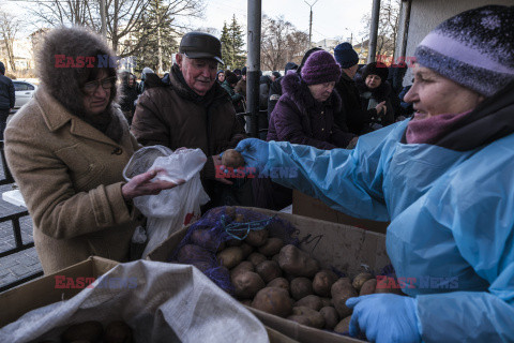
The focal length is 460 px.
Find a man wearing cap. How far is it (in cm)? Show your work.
Pixel: (194, 114)
Edge pixels: (183, 36), (220, 204)
Apparent span = √((220 - 183)² + (204 - 36)²) = 172 px
Real span ≈ 68.5 cm
Depth = focal length · real span / apparent span = 460 · 68.5 / 172 = 183.2 cm
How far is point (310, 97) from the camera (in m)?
2.194
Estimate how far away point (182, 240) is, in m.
1.484
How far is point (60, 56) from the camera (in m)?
1.330
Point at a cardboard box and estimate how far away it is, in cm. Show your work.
Pixel: (331, 213)
Edge pixels: (292, 200), (386, 229)
Apparent span = √((386 - 292)² + (229 - 200)²) = 98 px
Real span ≈ 38.9 cm
Depth = focal length · real span / apparent span = 460 · 38.9 / 98 = 182.6 cm
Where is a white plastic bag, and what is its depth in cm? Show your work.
Pixel: (170, 199)
Edge pixels: (144, 257), (172, 151)
Apparent span = √((172 - 144)² + (257 - 151)²) = 110 px
Real span ≈ 36.6 cm
Depth = focal length · real span / apparent span = 460 · 36.6 / 110 = 153.1 cm
